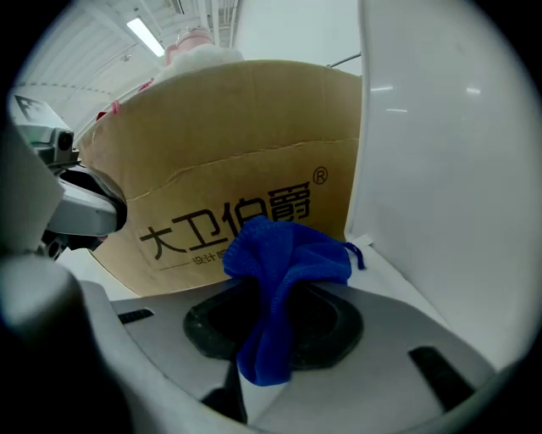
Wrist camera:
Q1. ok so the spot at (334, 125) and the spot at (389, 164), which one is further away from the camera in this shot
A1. the spot at (334, 125)

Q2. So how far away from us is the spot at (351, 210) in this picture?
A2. 14.4 cm

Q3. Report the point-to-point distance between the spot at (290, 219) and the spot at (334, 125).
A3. 19.8 cm

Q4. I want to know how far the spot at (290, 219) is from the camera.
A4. 26.3 cm

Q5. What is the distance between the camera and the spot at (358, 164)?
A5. 11.3 cm

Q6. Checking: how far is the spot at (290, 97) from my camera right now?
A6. 14.7 cm

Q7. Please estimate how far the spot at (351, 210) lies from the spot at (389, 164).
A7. 7.1 cm

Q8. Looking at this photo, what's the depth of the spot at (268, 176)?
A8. 20.6 cm

